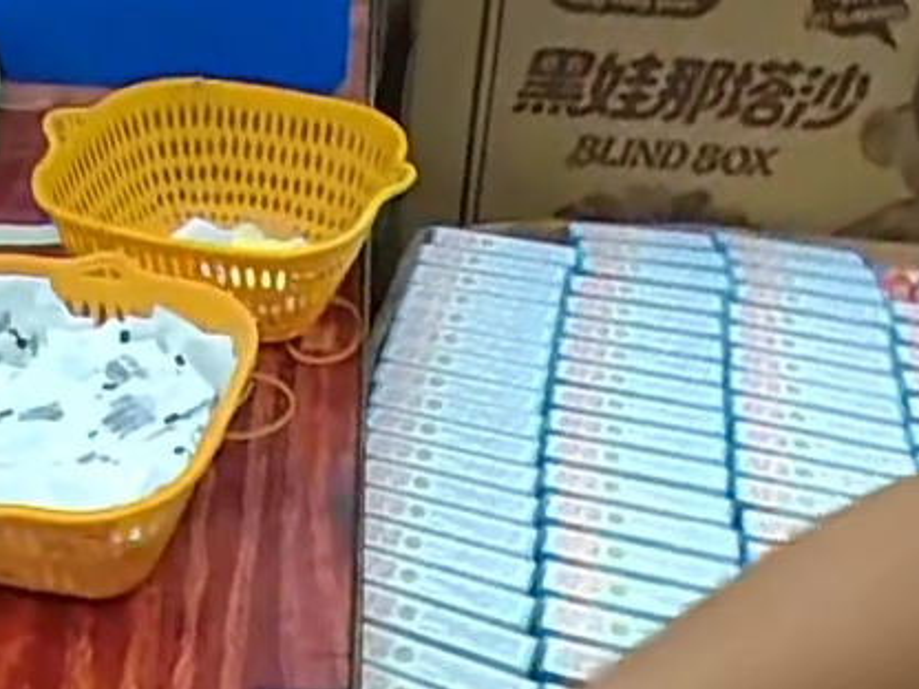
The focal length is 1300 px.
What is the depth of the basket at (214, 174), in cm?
57.7
